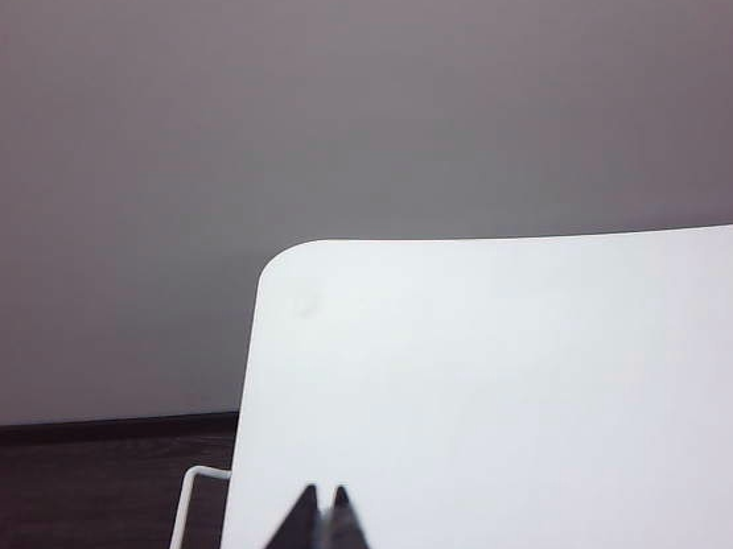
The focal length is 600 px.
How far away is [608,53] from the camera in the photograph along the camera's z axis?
2.370 ft

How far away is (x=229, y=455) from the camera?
3.869 ft

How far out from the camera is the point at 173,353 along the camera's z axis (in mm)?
1053

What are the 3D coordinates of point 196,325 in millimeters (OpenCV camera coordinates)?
(-284, 85, 1011)

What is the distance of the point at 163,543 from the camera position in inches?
41.88

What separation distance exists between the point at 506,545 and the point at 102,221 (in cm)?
76.3

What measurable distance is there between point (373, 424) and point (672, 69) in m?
0.642

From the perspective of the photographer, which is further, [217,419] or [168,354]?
[217,419]

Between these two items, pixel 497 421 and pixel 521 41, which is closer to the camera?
pixel 497 421

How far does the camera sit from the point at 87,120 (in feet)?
2.533

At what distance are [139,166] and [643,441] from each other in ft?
2.328

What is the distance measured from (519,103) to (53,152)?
24.07 inches

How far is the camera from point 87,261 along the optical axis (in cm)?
91.9

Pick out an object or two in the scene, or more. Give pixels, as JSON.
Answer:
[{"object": "white frame tube", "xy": [182, 511]}]

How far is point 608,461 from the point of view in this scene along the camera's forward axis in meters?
0.318

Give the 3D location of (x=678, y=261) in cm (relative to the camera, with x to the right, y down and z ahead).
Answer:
(23.1, -0.9, 44.0)

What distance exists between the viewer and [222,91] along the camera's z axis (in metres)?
0.747

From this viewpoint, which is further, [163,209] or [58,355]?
[58,355]
